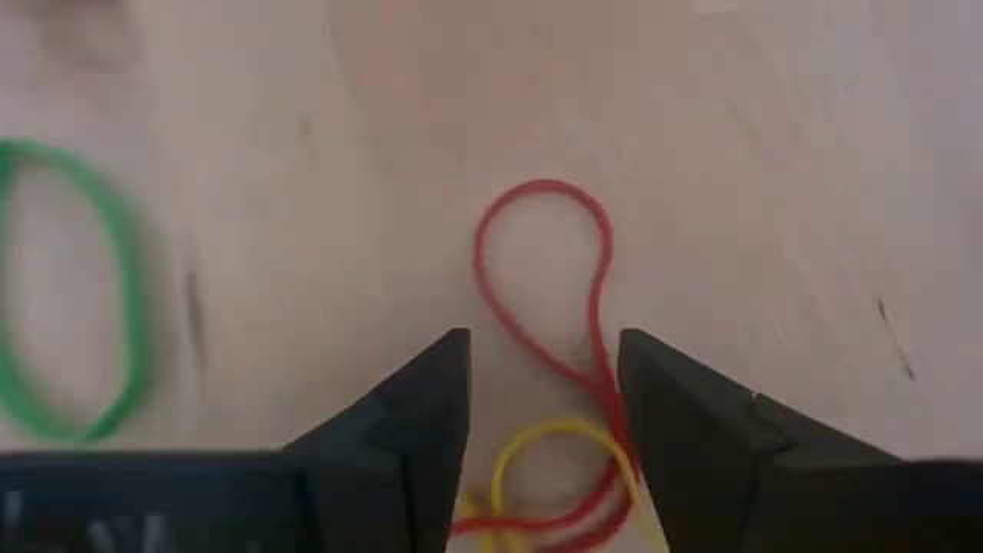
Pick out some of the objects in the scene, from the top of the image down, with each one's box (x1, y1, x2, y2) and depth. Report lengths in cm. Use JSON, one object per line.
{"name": "green rubber band", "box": [0, 138, 151, 442], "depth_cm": 11.4}
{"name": "yellow rubber band", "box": [492, 419, 668, 553], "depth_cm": 11.6}

